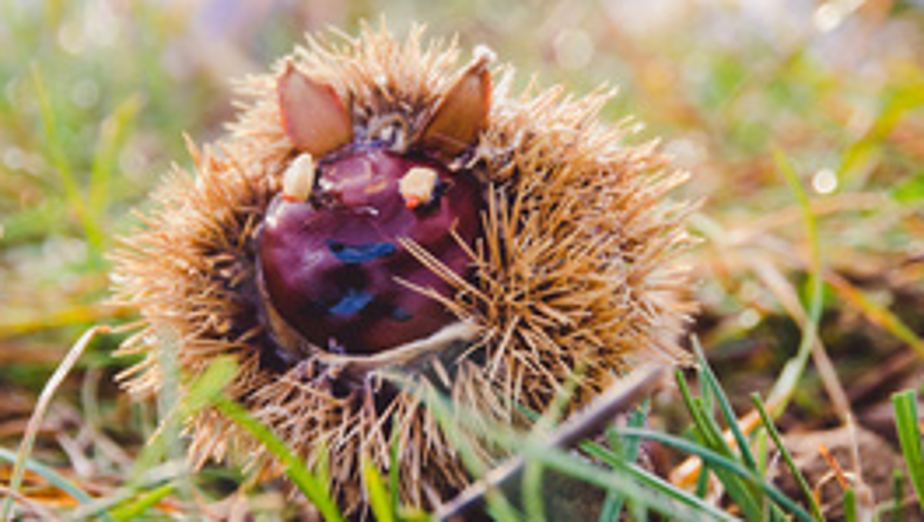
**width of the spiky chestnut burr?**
5.8 cm

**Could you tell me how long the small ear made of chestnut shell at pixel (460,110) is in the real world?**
1.2 cm

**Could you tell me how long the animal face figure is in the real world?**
3.5 cm

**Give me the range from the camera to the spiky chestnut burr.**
14.5 cm

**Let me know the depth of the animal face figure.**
14.5 cm

